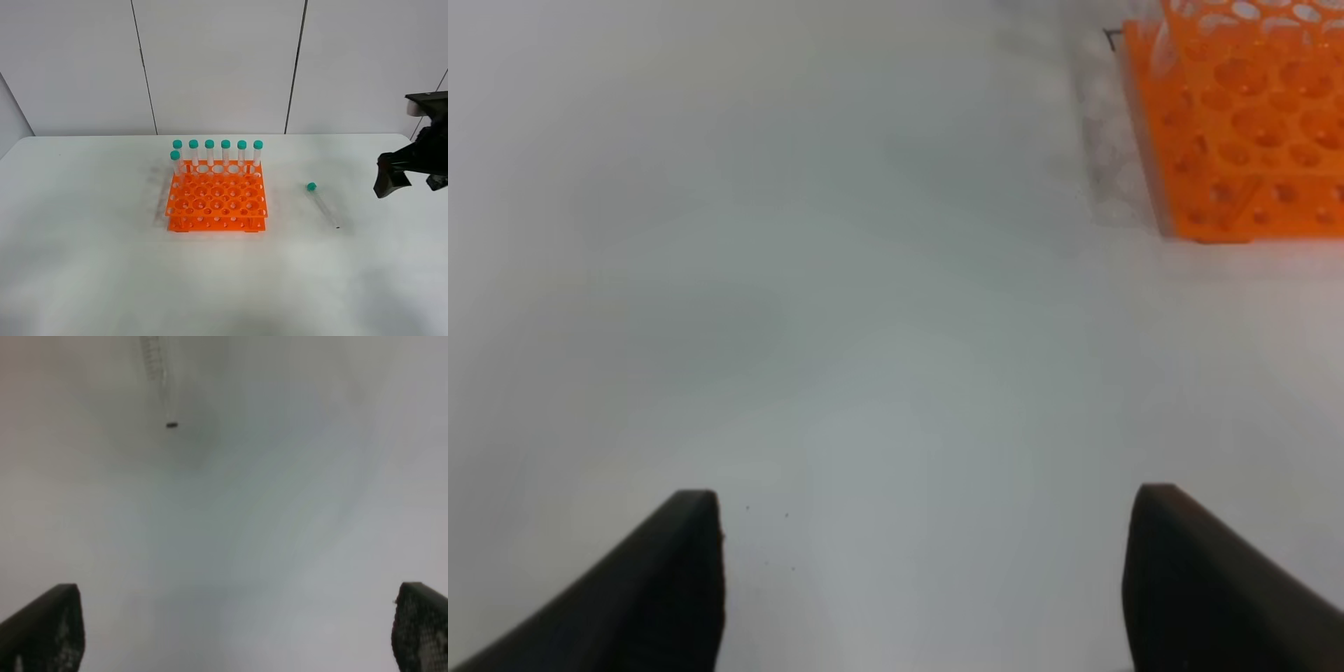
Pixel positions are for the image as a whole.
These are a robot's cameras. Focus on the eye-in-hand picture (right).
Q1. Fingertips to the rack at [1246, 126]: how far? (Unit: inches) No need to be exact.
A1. I estimate 14 inches.

